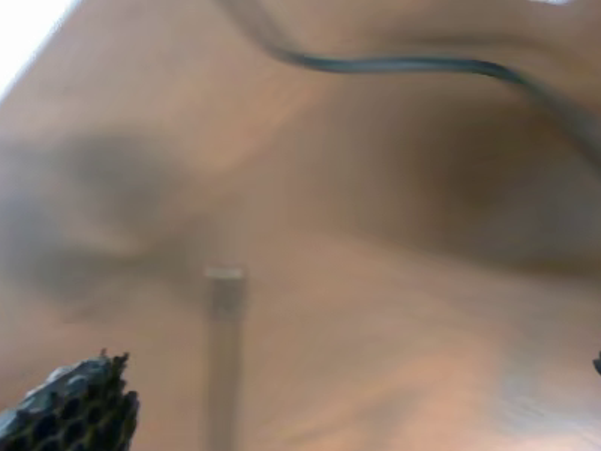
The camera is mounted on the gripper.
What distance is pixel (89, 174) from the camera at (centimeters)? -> Roughly 41.5cm
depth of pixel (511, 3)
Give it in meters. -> Roughly 0.233m
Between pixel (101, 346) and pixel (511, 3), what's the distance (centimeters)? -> Roughly 34.3cm
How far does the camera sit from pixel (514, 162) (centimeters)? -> Roughly 21.8cm
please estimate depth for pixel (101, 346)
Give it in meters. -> Roughly 0.363m
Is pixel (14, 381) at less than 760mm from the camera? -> Yes
